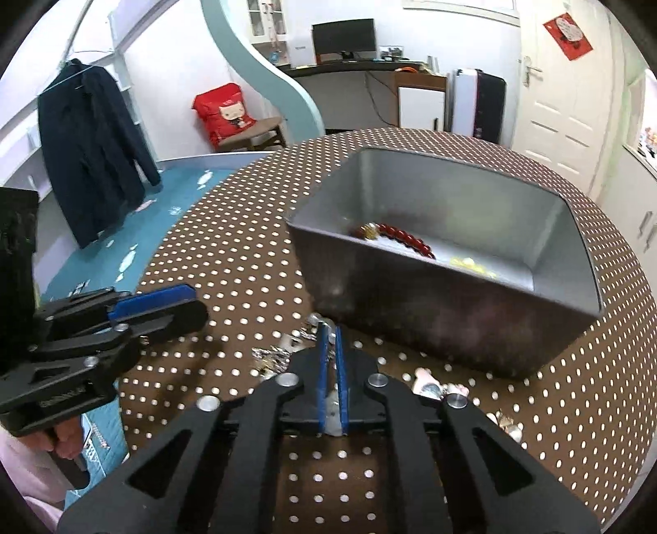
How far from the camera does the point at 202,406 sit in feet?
0.21

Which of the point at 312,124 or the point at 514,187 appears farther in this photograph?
the point at 312,124

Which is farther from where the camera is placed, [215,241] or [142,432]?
[215,241]

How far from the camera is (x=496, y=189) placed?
0.12 meters

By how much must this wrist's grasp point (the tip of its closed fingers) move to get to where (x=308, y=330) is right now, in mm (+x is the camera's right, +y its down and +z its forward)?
(-13, 0, 17)

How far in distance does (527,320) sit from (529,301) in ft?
0.04

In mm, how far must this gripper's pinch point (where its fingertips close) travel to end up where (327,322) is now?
20

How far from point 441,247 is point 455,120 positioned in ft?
5.17

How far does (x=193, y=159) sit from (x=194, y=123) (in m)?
0.62

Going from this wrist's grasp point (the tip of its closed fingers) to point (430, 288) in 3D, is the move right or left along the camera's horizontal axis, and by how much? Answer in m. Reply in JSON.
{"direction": "right", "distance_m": 0.036}

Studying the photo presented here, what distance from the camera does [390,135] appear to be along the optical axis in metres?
0.35

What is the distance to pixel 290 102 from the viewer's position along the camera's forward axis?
2.103 ft

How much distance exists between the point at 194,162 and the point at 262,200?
3.593ft

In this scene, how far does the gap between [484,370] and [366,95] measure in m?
2.27

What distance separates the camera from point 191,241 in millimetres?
224

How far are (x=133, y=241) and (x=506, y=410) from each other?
44.05 inches

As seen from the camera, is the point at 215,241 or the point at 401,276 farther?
the point at 215,241

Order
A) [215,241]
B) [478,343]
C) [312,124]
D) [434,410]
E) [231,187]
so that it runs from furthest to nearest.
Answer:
[312,124]
[231,187]
[215,241]
[478,343]
[434,410]

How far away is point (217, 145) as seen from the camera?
1.50 metres

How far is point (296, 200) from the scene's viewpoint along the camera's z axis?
0.807ft

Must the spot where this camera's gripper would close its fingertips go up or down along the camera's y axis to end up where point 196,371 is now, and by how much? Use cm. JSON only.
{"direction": "down", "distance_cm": 2.8}

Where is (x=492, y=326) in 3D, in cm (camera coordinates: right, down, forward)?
(6.5, 2.3, 8.3)

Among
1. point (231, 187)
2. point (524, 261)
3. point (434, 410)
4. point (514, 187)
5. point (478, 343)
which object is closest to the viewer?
point (434, 410)

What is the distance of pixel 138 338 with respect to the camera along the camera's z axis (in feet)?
0.30

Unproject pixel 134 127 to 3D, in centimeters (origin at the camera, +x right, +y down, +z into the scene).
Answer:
(-93.3, -68.0, 80.9)

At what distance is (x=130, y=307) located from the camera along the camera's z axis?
117mm

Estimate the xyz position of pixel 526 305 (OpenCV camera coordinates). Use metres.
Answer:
(0.068, 0.013, 0.066)
